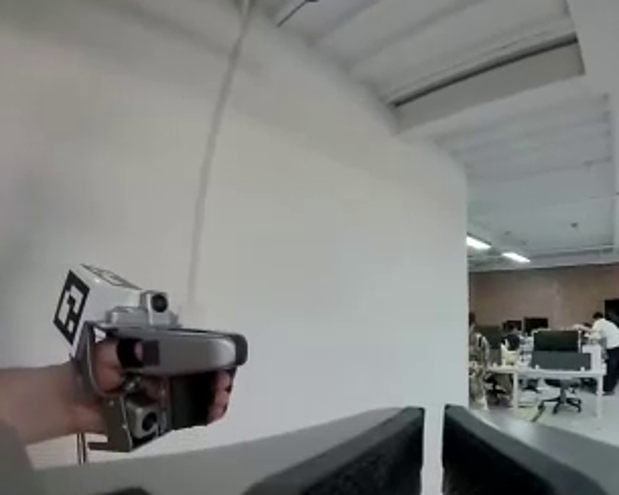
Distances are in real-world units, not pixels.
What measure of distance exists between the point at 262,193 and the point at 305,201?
0.20 m

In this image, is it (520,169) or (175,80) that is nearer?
(175,80)

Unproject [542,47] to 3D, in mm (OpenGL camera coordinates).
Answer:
(1014, 1013, -1024)

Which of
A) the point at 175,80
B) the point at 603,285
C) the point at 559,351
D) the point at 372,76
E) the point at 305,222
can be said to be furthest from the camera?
the point at 603,285

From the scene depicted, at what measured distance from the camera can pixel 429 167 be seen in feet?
6.58

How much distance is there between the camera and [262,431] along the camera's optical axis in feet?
3.63

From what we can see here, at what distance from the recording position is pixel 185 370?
0.747 ft

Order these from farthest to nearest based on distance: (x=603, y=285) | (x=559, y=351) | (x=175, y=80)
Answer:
(x=603, y=285) → (x=559, y=351) → (x=175, y=80)

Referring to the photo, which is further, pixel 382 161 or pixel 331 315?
pixel 382 161

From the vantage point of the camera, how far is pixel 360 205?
1.56m

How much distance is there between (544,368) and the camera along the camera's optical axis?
9.704ft

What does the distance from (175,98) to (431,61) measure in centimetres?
118.9

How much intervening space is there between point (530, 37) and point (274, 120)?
48.40 inches

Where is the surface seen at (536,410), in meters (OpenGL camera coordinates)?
(2.969, -2.368, -3.097)

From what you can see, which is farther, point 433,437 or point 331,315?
point 433,437

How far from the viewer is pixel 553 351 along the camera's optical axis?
2914 millimetres

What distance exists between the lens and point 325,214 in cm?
141.6

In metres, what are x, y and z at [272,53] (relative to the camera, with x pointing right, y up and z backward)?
(-0.211, 0.845, -1.306)

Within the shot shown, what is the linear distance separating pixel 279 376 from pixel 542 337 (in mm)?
3723

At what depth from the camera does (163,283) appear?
100.3 centimetres

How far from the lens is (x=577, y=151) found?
170.4 centimetres

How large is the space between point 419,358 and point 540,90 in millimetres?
1642

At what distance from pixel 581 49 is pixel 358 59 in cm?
108.9
